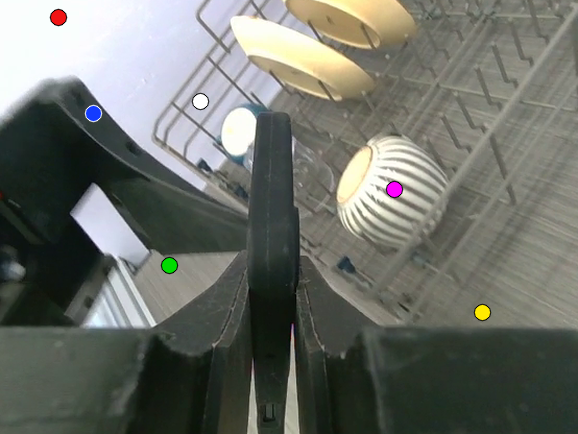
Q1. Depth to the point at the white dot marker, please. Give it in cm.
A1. 67.0 centimetres

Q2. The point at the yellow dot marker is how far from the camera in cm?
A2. 38.8 centimetres

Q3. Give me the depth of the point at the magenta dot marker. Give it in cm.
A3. 34.4 centimetres

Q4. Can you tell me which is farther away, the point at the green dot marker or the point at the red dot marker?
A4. the point at the green dot marker

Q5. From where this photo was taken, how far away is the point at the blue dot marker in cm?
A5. 18.7 centimetres

